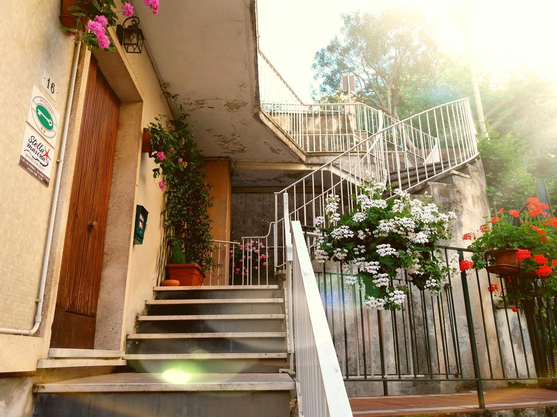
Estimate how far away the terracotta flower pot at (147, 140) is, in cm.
395.1
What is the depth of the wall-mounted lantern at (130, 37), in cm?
348.4
